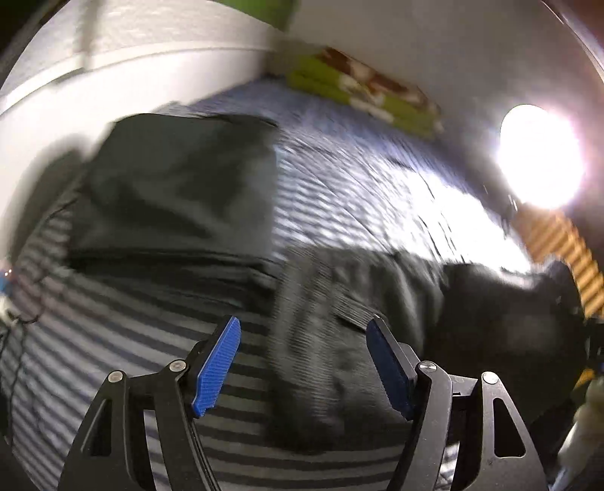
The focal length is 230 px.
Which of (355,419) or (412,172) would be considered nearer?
(355,419)

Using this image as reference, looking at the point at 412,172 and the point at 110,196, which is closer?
the point at 110,196

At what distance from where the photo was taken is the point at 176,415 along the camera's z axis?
0.051m

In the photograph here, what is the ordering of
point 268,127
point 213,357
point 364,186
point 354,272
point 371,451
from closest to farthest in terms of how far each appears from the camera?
point 213,357, point 371,451, point 354,272, point 268,127, point 364,186

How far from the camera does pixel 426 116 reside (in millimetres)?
1016

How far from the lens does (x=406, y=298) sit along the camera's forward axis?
0.901ft

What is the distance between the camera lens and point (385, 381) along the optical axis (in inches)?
3.31

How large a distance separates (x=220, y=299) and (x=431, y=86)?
1.842m

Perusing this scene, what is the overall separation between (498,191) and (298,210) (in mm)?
1200

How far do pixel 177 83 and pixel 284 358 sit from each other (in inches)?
30.30

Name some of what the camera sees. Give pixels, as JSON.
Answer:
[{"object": "white wall", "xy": [94, 87]}]

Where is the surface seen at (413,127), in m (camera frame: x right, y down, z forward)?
(0.614, -0.734, 1.069)

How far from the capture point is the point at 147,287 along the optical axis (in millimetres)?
197

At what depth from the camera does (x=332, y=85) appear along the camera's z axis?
993 millimetres

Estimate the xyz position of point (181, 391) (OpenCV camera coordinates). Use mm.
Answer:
(-44, 48, 64)

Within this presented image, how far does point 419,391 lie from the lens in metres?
0.066

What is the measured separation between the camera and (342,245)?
356 mm

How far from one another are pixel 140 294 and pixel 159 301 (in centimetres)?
2.7
